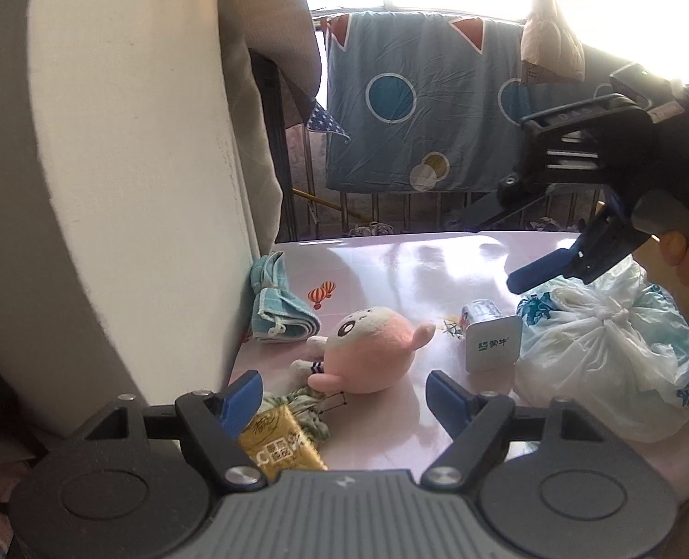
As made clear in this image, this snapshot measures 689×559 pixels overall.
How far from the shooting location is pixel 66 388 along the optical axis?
0.228 meters

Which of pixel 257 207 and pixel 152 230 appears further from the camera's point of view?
pixel 257 207

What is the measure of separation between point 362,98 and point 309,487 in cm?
145.1

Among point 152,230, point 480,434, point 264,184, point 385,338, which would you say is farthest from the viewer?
point 264,184

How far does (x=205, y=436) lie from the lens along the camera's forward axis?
71 millimetres

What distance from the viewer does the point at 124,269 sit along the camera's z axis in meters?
0.204

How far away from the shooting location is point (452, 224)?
1.578 m

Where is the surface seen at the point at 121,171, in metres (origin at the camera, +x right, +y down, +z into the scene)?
(-0.156, -0.078, 0.194)

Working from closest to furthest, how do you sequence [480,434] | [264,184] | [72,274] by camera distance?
[480,434], [72,274], [264,184]

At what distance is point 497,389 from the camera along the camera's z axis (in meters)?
0.298

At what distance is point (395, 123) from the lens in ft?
4.304

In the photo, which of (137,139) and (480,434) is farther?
(137,139)

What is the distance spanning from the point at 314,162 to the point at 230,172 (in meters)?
1.202

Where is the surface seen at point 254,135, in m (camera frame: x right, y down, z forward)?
(-0.131, -0.214, 0.458)

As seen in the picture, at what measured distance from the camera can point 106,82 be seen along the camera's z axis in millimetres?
158

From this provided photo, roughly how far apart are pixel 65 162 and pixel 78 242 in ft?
0.162

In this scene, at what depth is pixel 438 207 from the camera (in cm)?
156.9

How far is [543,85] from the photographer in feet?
3.657

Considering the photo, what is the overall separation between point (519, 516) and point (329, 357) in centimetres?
26.9

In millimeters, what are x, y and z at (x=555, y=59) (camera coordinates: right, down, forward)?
(633, -677, 717)

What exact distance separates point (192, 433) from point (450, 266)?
48.3cm

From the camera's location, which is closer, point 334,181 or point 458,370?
point 458,370

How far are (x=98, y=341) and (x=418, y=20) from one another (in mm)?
1495
